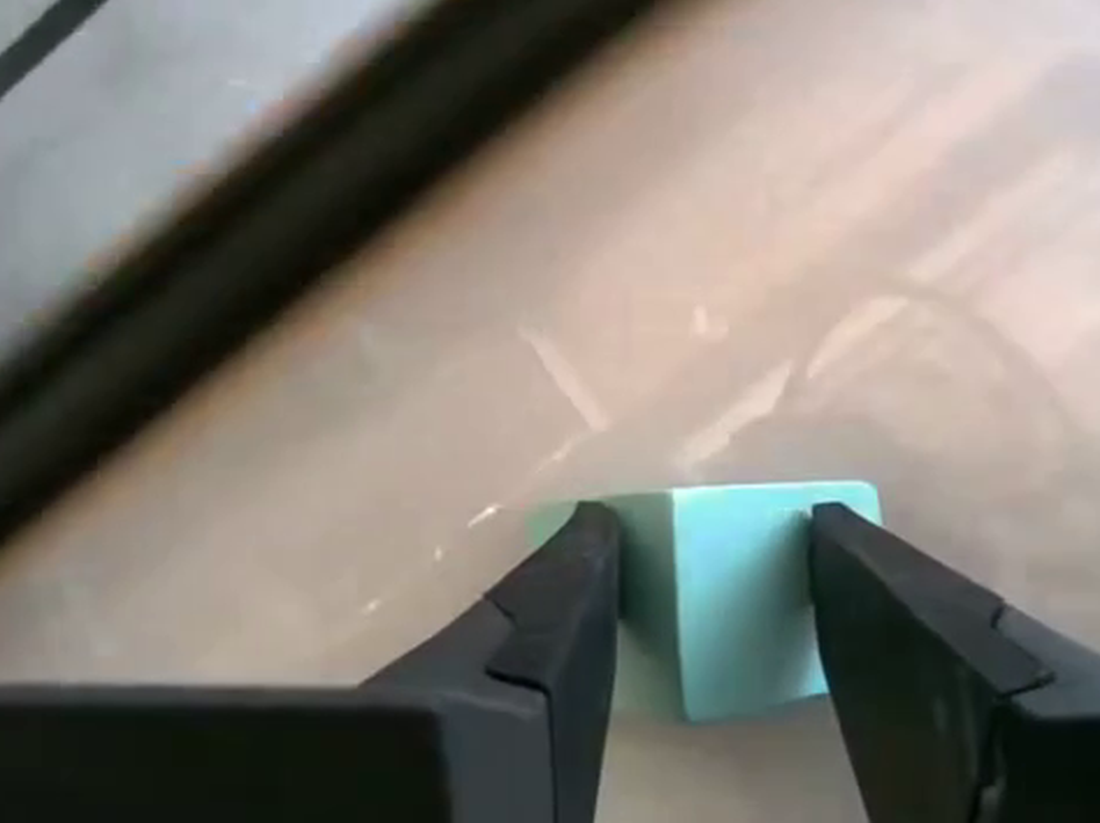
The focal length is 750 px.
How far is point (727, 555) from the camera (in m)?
0.10
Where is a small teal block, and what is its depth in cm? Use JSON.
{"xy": [718, 641], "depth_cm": 9.8}
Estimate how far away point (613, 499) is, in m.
0.10
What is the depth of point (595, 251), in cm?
10.5
